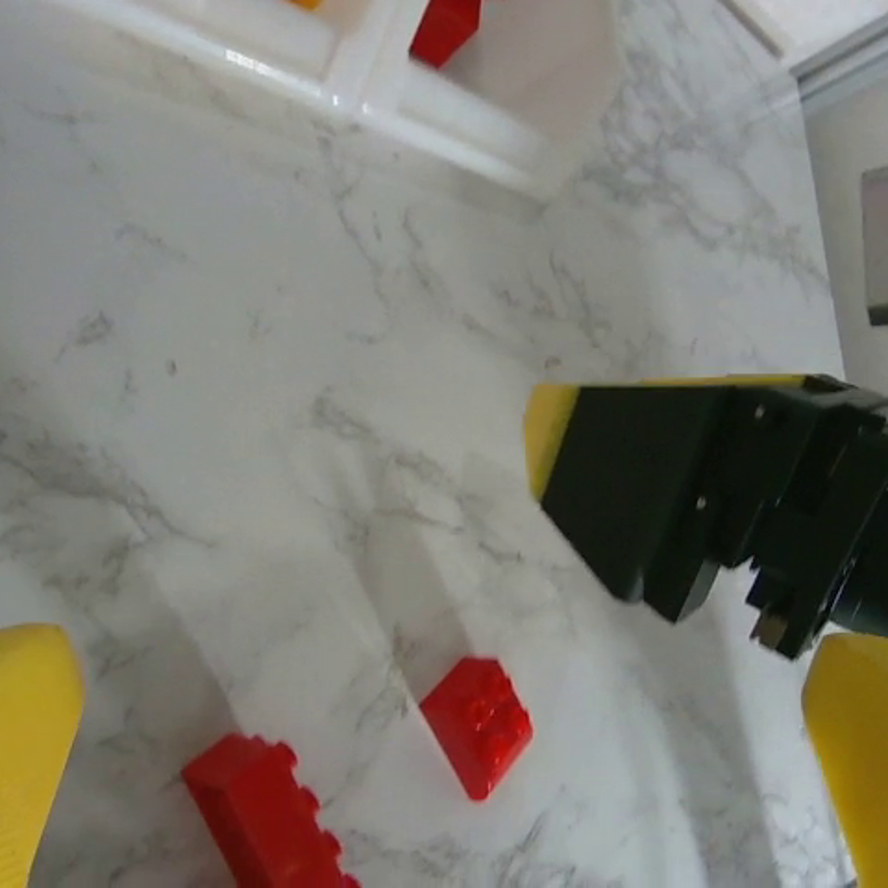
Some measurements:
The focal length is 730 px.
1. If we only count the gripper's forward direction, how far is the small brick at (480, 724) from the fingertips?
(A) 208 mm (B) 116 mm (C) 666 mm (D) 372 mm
(B)
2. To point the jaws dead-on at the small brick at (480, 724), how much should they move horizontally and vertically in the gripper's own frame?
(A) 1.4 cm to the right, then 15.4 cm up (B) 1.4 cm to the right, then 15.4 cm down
(B)
